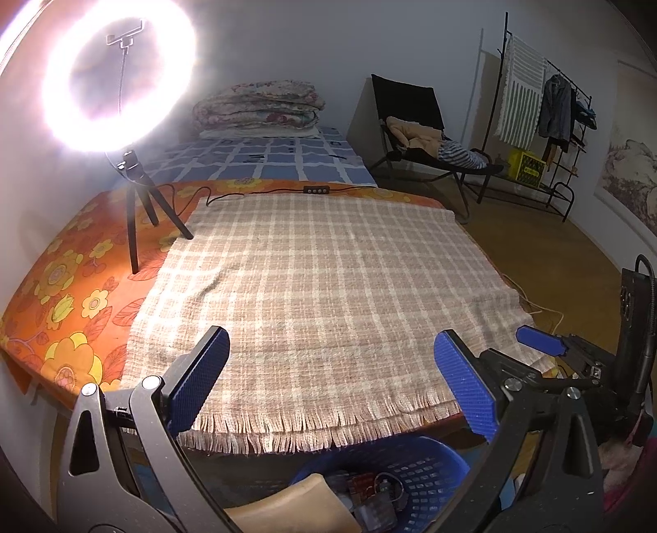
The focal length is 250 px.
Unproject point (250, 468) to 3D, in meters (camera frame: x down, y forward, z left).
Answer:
(0.225, 0.191, 0.085)

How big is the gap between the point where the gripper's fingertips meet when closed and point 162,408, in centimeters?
9.1

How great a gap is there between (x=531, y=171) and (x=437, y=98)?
991 mm

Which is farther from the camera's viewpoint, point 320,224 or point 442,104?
point 442,104

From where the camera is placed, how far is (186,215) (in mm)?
480

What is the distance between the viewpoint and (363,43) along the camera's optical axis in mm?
1279

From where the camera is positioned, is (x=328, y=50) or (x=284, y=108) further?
(x=328, y=50)

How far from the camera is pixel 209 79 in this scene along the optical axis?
127.1 centimetres

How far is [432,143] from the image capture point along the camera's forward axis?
1.093 metres

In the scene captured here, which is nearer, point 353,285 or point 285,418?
point 285,418

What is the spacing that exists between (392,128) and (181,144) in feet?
3.815

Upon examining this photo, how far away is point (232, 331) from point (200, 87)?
1803 millimetres

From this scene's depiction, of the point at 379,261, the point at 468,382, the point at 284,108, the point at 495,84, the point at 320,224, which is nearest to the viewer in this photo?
the point at 468,382

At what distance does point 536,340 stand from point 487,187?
2.257 m

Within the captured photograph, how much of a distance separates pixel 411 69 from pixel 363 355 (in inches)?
78.27

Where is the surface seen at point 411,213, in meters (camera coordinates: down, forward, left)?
(-0.113, 0.599, -0.203)

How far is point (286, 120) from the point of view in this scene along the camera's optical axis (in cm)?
119.3

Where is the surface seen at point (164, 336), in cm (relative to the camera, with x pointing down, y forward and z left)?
(9.8, 25.8, 20.7)

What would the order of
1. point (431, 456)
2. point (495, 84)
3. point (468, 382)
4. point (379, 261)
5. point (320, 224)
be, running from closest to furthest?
point (468, 382) → point (431, 456) → point (379, 261) → point (320, 224) → point (495, 84)

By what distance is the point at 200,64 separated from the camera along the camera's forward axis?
1175 millimetres

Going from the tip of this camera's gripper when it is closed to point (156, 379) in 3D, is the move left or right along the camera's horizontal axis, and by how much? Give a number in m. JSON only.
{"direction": "left", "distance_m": 0.060}

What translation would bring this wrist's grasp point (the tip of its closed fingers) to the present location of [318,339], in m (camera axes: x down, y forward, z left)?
(0.062, 0.164, 0.012)

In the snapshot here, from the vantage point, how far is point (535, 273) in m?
1.028

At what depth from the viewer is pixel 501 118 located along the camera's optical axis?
1.306 meters

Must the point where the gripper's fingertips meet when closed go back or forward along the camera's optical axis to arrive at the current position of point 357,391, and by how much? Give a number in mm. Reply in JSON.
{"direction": "forward", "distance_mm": 119}

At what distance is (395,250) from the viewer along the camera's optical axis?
465 millimetres

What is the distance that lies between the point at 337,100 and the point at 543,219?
80.43 inches
